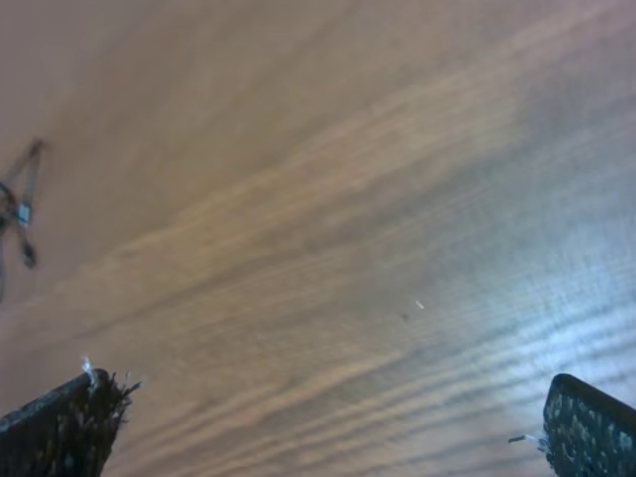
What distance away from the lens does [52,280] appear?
518 millimetres

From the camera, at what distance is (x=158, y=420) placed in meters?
0.328

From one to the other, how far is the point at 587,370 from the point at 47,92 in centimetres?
84.6

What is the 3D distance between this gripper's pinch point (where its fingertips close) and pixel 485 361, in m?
0.135

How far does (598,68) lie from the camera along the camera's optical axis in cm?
21.5

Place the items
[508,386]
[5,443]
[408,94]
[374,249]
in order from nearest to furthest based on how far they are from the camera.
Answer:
1. [5,443]
2. [508,386]
3. [374,249]
4. [408,94]

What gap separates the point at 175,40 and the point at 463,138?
0.434 meters

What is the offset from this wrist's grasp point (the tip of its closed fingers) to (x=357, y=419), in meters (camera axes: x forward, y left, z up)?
(0.138, -0.017, -0.064)

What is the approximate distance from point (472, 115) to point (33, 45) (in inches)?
26.97

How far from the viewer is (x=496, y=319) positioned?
206mm

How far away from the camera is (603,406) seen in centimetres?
7.5

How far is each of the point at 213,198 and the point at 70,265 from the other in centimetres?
23.6

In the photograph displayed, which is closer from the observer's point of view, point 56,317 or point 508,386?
point 508,386

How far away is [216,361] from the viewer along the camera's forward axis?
0.312 meters

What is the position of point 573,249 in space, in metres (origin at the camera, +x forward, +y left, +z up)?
(0.196, -0.120, -0.005)

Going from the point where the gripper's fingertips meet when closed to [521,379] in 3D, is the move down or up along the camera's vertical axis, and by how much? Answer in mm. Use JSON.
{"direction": "down", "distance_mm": 30}

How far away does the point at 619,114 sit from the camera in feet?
0.662

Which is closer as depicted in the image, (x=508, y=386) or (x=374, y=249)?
(x=508, y=386)

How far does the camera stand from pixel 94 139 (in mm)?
587

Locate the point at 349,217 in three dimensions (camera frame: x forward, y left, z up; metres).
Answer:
(0.281, -0.021, 0.013)

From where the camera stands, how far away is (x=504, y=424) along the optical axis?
190mm

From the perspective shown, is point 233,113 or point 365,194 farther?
point 233,113

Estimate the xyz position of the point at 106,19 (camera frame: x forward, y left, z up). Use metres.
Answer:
(0.621, 0.300, 0.313)

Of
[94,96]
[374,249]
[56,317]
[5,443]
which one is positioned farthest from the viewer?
[94,96]

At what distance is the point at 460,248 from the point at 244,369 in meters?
0.164

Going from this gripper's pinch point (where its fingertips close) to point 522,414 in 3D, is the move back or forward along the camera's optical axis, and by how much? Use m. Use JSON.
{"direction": "forward", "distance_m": 0.092}

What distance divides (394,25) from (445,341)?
23.3 centimetres
